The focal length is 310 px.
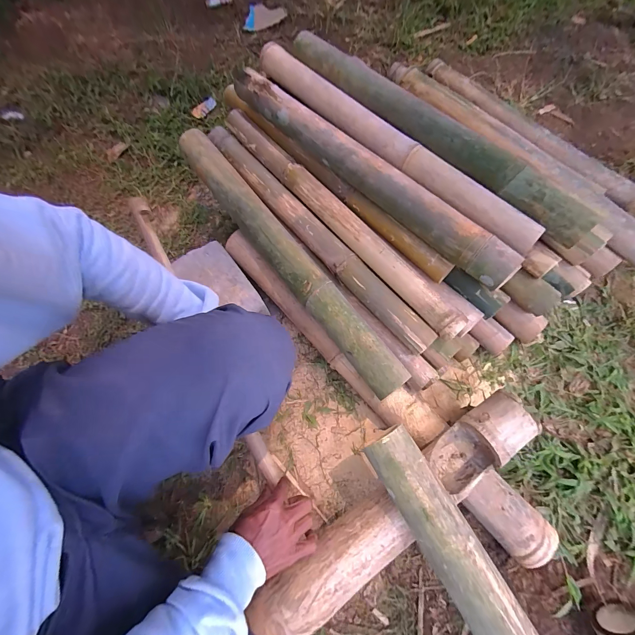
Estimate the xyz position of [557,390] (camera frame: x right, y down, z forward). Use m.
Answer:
(0.533, 0.162, 0.691)

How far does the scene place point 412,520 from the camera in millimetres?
421

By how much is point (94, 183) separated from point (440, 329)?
3.387 feet

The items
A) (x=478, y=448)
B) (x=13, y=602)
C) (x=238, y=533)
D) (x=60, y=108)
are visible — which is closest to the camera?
(x=13, y=602)

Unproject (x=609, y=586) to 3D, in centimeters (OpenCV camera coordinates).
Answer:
(53.6, 49.4, 57.0)

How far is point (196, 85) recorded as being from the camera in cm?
103.4

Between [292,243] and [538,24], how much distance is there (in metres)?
1.179

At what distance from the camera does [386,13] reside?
1.057 m

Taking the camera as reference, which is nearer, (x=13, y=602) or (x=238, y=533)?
(x=13, y=602)

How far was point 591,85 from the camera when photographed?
90.2 cm

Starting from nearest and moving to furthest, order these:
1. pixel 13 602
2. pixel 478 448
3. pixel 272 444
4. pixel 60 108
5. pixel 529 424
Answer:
pixel 13 602, pixel 529 424, pixel 478 448, pixel 272 444, pixel 60 108

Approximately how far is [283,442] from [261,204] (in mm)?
494

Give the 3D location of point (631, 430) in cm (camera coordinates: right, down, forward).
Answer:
(65.6, 23.7, 65.0)

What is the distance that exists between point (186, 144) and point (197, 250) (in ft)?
0.725

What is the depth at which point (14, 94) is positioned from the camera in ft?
3.312

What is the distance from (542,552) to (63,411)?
0.735m

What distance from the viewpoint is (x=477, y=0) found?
3.265 ft

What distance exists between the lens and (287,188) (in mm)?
668

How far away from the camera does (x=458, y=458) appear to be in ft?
1.830

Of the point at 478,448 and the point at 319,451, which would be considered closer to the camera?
the point at 478,448

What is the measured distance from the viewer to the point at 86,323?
0.739 metres

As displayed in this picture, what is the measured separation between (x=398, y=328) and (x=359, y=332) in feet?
0.233

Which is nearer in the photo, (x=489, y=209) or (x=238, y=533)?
(x=238, y=533)
